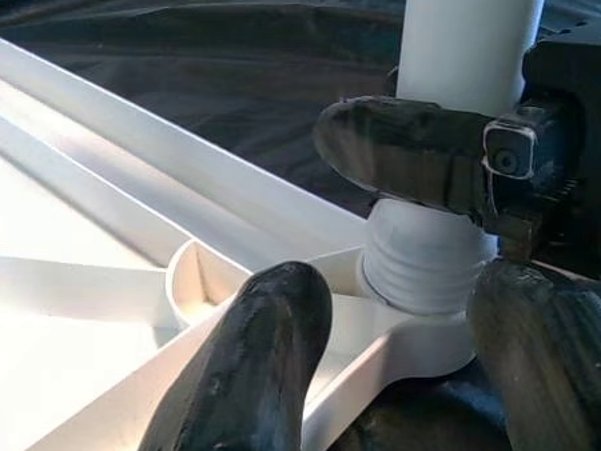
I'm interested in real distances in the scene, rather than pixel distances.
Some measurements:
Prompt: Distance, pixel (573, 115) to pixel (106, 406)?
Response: 14.3 centimeters

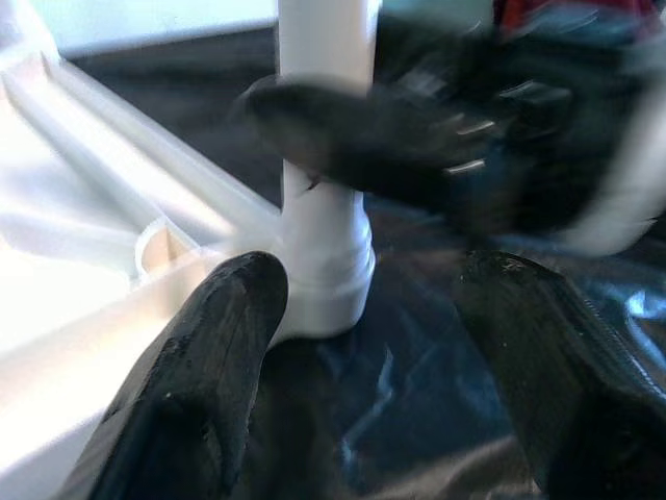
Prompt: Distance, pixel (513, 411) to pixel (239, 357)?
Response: 5.0 centimeters

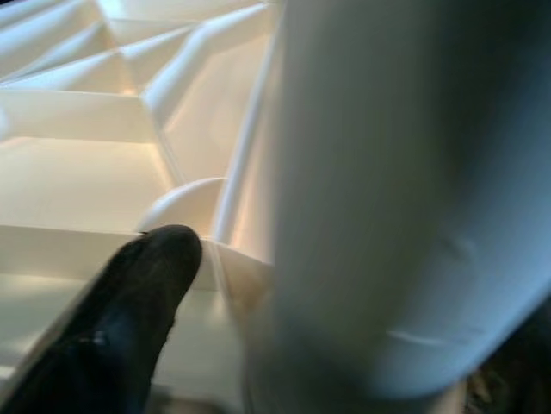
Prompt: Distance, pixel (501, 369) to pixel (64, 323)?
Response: 8.4 centimeters

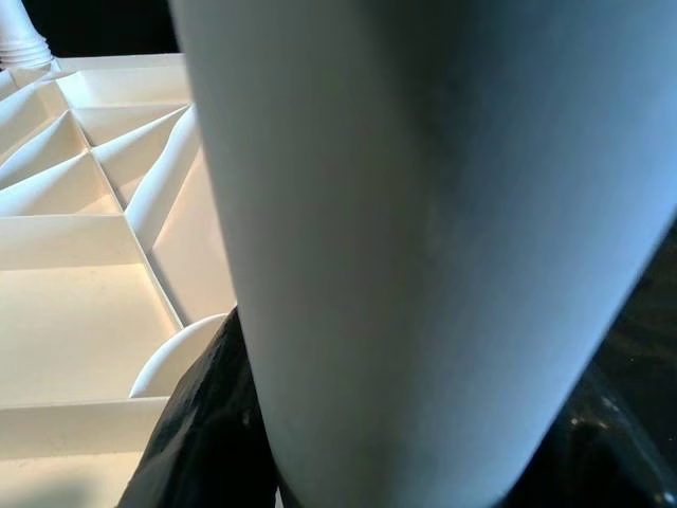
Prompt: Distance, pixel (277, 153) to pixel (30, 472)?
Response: 13.3 centimeters

